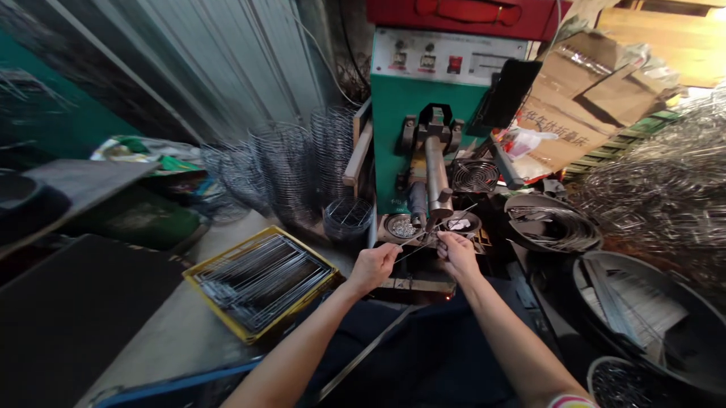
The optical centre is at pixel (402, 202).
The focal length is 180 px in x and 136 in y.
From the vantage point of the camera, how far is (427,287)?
824 millimetres

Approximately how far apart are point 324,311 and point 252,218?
1.215 m

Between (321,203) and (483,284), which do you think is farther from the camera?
(321,203)

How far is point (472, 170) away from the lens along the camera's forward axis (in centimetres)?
59.6

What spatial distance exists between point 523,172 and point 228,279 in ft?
4.882

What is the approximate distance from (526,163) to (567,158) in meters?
0.292

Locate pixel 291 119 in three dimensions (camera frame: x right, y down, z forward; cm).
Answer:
(-69.8, -69.4, 111.6)

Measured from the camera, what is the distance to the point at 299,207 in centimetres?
96.1

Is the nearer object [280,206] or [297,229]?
[280,206]

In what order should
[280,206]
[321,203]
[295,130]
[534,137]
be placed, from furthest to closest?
[321,203], [280,206], [295,130], [534,137]

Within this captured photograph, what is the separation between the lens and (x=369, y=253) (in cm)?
31.1

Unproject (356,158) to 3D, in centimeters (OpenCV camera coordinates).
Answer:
(-11.5, -14.8, 44.0)

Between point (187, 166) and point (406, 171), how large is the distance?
1.456 meters

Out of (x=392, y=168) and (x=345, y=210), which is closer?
(x=392, y=168)

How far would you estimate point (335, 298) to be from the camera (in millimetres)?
286

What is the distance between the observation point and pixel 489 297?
0.310 metres

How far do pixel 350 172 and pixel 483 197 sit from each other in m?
0.801

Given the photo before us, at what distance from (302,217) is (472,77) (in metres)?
1.072

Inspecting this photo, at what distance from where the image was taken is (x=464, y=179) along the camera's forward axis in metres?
0.618

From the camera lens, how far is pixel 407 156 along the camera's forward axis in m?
0.626

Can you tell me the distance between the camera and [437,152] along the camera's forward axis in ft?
1.354

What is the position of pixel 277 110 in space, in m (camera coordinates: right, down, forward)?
(-0.759, -0.743, 1.077)

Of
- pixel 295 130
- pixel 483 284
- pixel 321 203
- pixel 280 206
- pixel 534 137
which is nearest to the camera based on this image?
pixel 483 284
